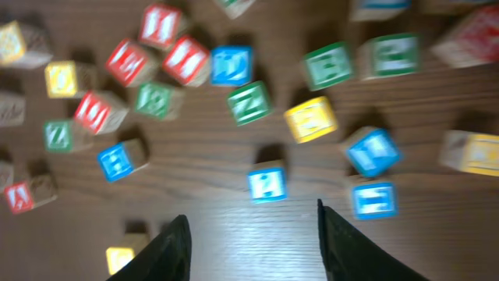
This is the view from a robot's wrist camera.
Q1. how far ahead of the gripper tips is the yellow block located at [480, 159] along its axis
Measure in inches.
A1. 3.9in

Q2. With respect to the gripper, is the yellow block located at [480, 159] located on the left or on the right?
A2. right

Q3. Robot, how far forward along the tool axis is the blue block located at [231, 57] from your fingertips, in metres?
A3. 0.149m

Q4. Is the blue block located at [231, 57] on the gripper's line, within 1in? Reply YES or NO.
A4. NO

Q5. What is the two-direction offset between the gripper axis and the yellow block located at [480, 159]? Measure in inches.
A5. right 7.0in, down 0.9in

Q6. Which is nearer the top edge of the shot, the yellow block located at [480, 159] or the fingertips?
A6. the yellow block located at [480, 159]

